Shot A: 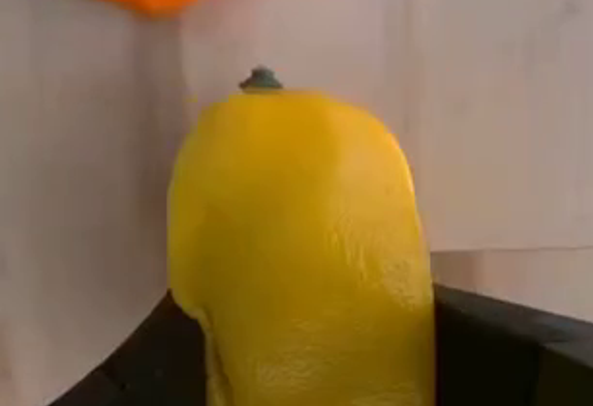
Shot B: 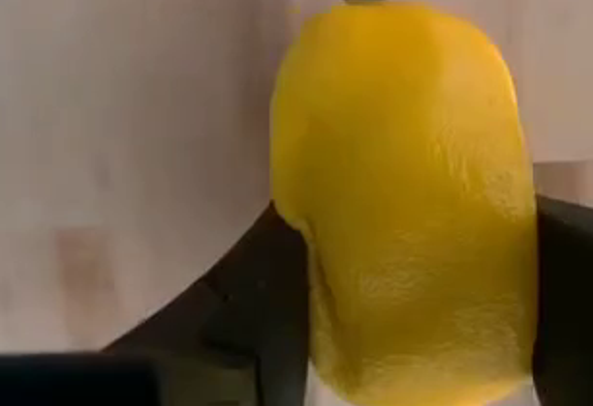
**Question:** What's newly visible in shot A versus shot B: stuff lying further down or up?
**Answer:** up

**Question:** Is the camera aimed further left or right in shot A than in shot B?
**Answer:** right

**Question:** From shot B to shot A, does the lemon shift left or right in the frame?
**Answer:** left

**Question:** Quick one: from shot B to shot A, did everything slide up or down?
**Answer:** down

